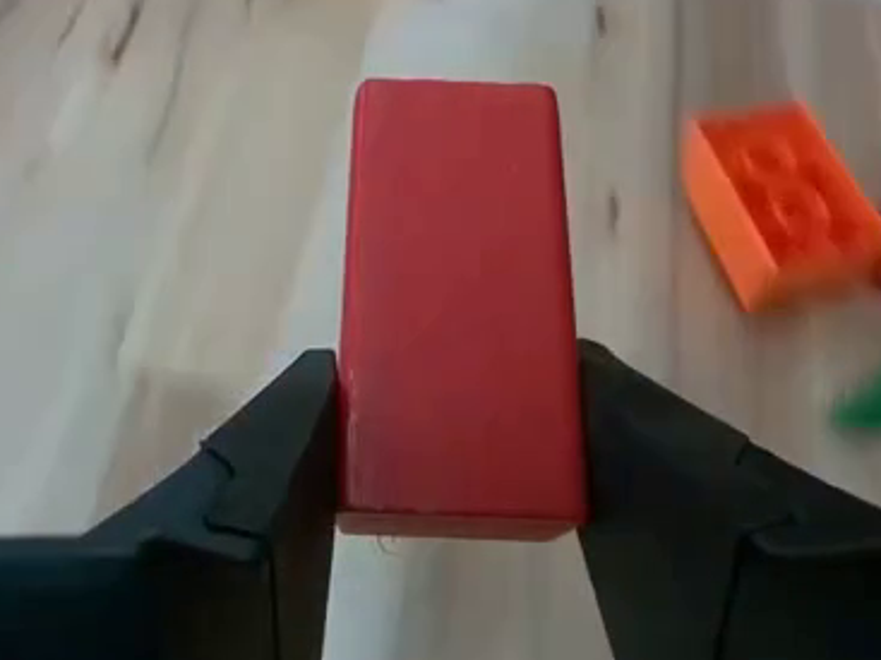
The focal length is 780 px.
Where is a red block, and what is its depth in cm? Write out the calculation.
Location: (457, 349)
Edge pixels: (344, 308), (572, 311)
Size in the image = √((572 - 344)² + (311 - 308)²) = 228 px
True size ≈ 2.8 cm
Depth = focal length · true size / size in the image = 780 · 2.8 / 228 = 9.6 cm
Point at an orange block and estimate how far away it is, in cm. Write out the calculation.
Location: (800, 236)
Edge pixels: (736, 114), (826, 289)
Size in the image = √((826 - 736)² + (289 - 114)²) = 197 px
True size ≈ 5.0 cm
Depth = focal length · true size / size in the image = 780 · 5.0 / 197 = 19.8 cm
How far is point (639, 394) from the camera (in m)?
0.088
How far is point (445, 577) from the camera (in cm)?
16.5
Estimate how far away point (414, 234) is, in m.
0.101
